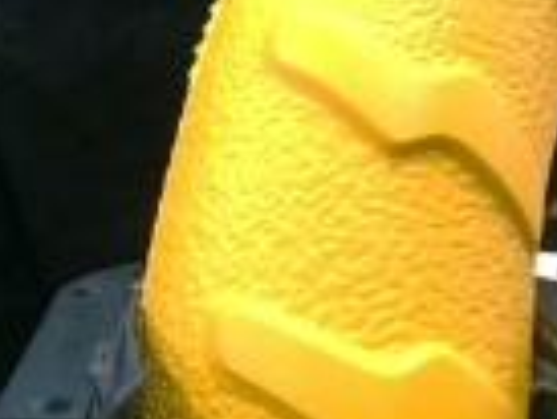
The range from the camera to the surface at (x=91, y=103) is 133.0 centimetres.
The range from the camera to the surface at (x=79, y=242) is 137.6 centimetres.
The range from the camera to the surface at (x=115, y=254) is 140.9 centimetres.
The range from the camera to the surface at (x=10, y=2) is 124.5 centimetres.
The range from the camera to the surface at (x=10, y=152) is 129.5 centimetres.
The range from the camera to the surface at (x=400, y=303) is 7.7 centimetres.
